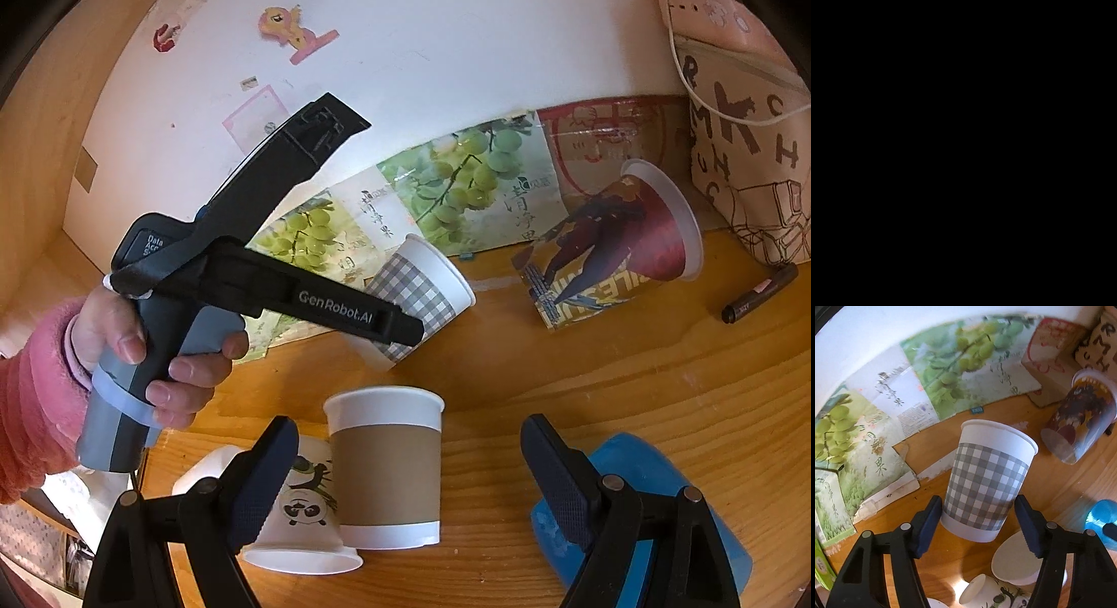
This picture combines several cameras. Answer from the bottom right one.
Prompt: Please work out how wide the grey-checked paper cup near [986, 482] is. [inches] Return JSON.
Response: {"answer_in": 2.2}

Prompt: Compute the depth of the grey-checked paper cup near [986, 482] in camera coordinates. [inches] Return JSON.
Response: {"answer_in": 3.7}

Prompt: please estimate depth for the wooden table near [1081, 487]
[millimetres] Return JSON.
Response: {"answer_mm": 165}

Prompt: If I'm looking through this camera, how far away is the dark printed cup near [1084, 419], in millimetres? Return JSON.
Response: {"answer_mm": 112}

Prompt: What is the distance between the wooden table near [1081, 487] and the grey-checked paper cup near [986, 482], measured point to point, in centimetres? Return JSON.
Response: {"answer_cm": 16.2}

